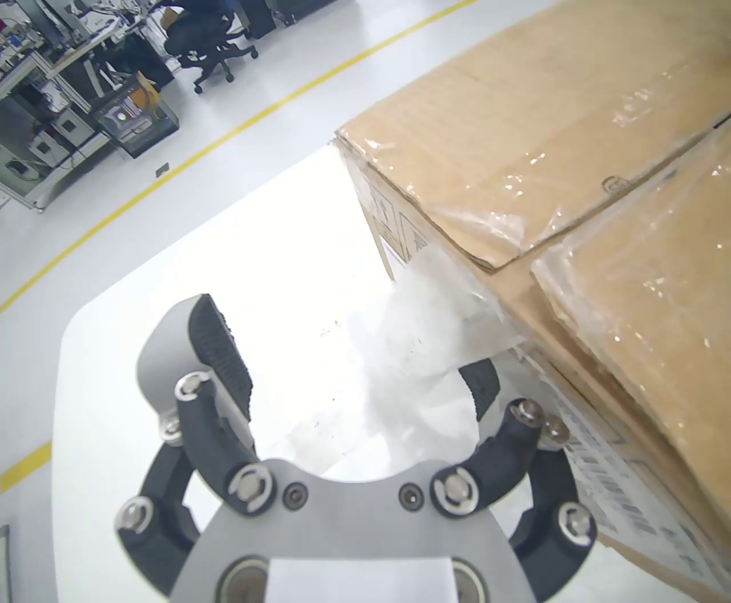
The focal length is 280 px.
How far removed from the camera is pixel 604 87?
0.350 feet

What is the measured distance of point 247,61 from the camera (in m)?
2.34

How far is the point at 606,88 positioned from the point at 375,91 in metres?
1.83

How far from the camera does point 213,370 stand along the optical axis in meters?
0.08

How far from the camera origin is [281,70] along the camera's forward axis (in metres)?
2.04

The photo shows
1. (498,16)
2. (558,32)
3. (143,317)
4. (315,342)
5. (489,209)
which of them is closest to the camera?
(489,209)

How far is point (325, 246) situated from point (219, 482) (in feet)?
0.96

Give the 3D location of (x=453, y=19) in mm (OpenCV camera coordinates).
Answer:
(656, -1905, 1674)

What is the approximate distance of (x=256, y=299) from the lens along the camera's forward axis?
32.8 centimetres

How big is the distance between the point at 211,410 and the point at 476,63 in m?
0.20

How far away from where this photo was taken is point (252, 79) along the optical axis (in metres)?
2.12

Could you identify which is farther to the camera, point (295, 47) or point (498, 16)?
point (295, 47)

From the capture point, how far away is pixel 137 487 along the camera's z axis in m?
0.27

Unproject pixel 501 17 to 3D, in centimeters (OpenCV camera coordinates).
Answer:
(91.6, -179.9, 154.0)

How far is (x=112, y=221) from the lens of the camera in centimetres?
175.8

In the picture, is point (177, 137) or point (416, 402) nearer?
point (416, 402)

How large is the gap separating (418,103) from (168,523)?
18.9 cm
